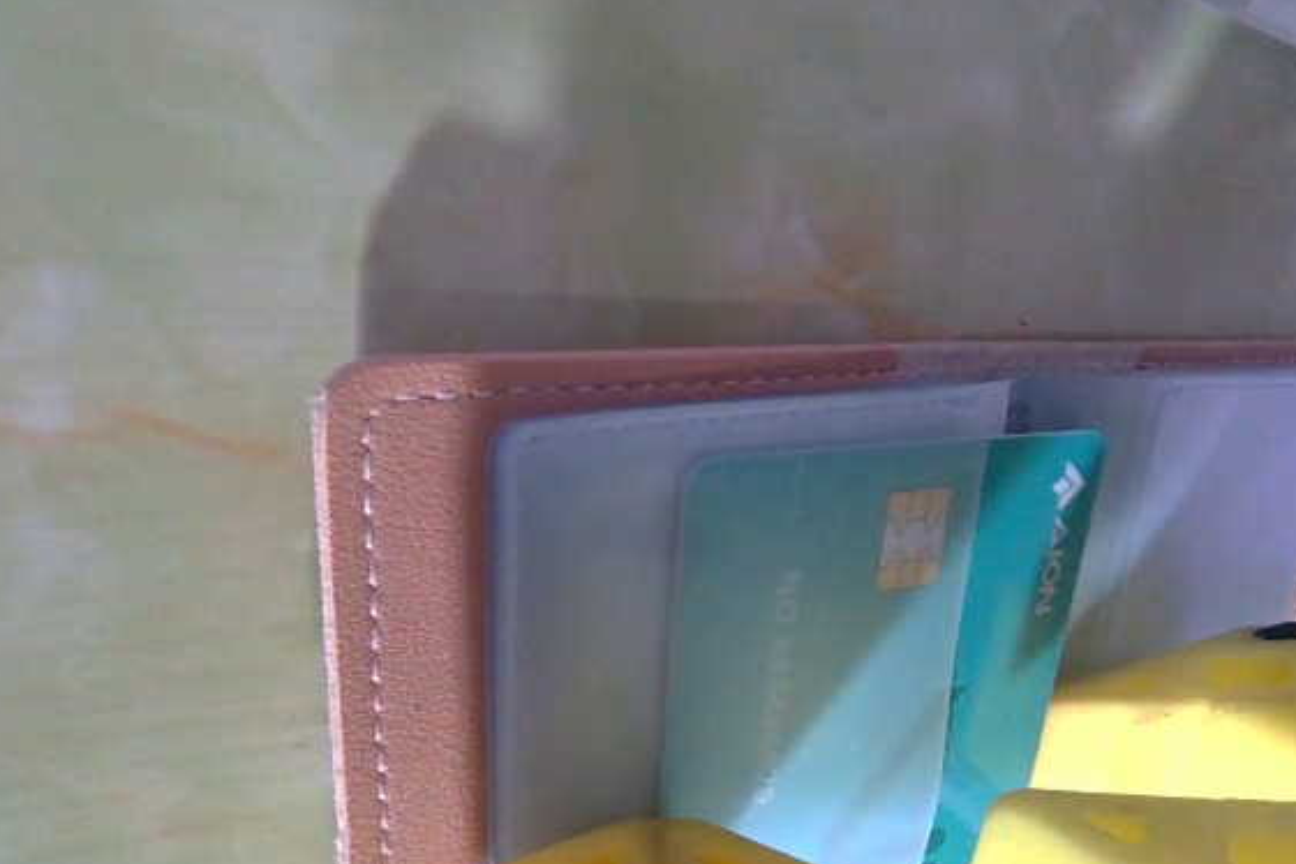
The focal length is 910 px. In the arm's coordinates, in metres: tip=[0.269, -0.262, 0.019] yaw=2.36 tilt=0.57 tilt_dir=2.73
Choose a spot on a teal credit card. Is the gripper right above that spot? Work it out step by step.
Teal credit card: pixel (832, 645)
Spot straight below the gripper: (657, 812)
Offset right in the image: about 0.018 m
Offset up in the image: about 0.016 m
Image right, in the arm's axes = (cos(yaw), sin(yaw)) = (cos(2.36), sin(2.36)) = (-0.710, 0.704)
Image up, in the arm's axes = (-sin(yaw), cos(yaw)) = (-0.704, -0.710)
Move = offset right * image right + offset up * image up = 0.018 * (-0.710, 0.704) + 0.016 * (-0.704, -0.710) = (-0.024, 0.001) m
Target = tip + move = (0.269, -0.262) + (-0.024, 0.001) = (0.245, -0.261) m
Length of the move = sqrt((-0.024)^2 + 0.001^2) = 0.024 m
Lined up (within 0.02 m)? 0.024 >= 0.02, so no
